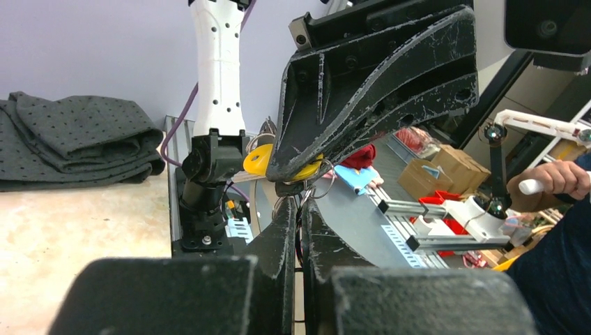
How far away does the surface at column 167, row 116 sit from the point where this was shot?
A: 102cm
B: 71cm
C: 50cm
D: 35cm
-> B: 71cm
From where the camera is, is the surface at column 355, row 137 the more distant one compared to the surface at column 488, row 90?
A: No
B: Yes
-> A: No
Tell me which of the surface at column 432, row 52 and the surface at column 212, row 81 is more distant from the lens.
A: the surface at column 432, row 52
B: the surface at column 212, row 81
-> B: the surface at column 212, row 81
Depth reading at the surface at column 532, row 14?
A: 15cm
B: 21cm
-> A: 15cm
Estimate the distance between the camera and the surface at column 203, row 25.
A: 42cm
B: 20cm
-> A: 42cm
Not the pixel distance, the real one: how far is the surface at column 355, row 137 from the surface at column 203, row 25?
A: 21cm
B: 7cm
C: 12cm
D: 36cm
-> D: 36cm
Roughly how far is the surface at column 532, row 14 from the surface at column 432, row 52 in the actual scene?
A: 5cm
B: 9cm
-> A: 5cm
